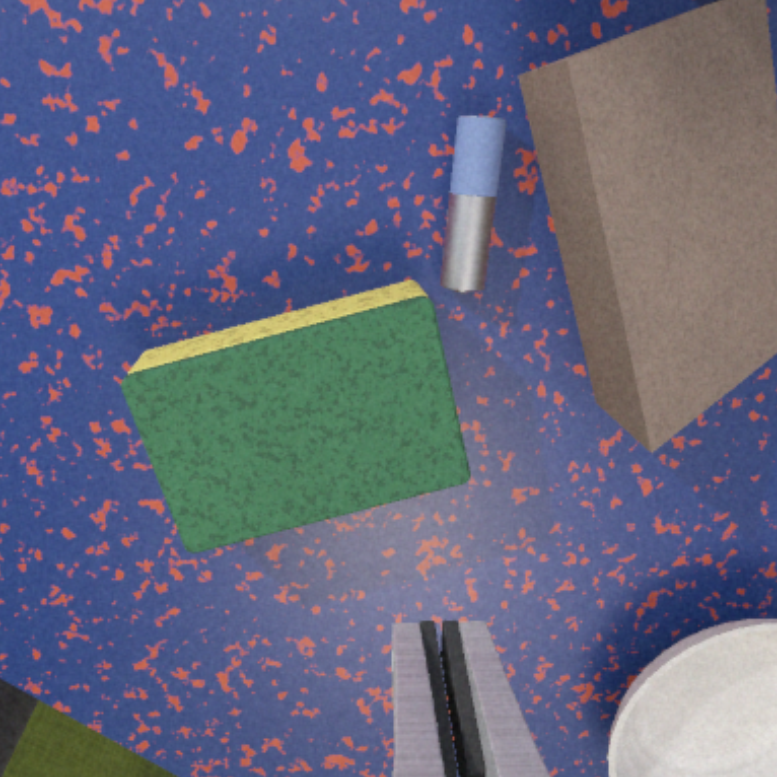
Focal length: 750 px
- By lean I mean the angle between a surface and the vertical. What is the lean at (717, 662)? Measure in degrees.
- 90 degrees
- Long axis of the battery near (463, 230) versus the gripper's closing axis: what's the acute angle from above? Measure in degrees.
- 85 degrees
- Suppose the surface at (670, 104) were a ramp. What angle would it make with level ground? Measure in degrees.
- 31 degrees
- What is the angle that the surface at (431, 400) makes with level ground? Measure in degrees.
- 0 degrees
